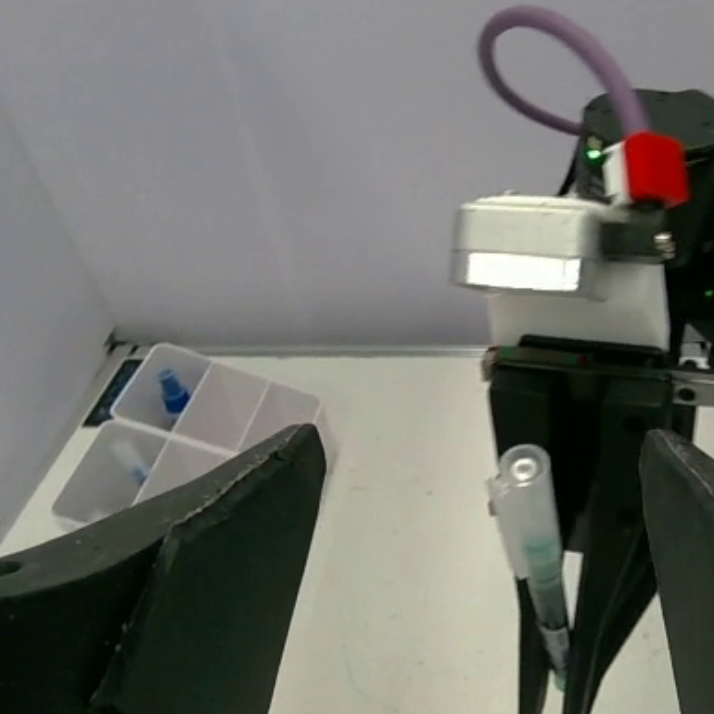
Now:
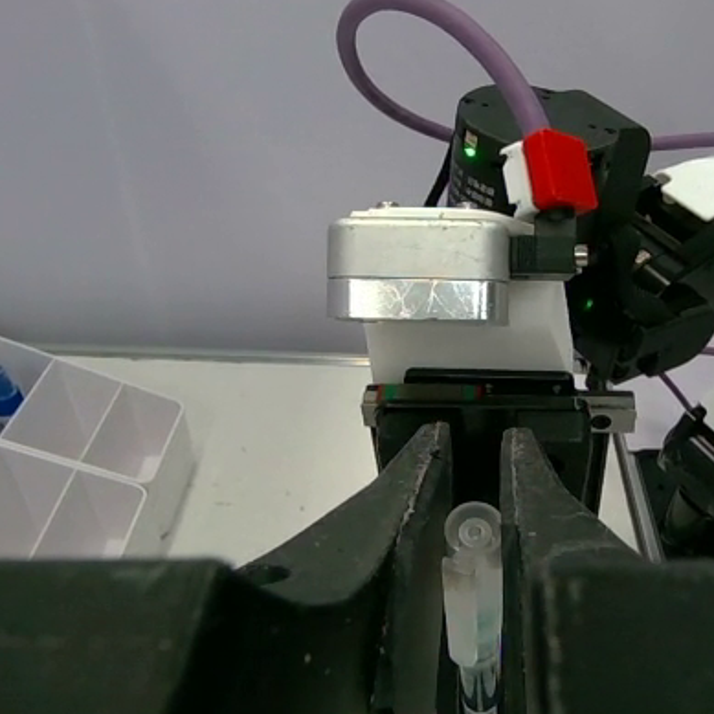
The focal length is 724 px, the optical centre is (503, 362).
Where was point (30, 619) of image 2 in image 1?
on the gripper
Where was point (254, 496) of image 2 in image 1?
[387, 481]
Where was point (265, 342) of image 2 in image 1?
[395, 337]
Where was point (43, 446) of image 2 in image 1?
[207, 439]
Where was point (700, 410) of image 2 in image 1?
out of view
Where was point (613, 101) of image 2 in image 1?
out of view
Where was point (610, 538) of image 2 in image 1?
on the gripper
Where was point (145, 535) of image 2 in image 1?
hidden
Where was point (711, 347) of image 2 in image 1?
out of view
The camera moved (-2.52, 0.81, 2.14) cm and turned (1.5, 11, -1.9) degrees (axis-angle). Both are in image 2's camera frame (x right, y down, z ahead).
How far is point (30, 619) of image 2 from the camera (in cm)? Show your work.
In image 1: it moves with the camera, so can't triangulate
Depth by eye ≈ 3.3 cm
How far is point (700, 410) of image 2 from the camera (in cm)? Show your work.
In image 1: out of view, so can't triangulate
Depth by eye ≈ 56.4 cm
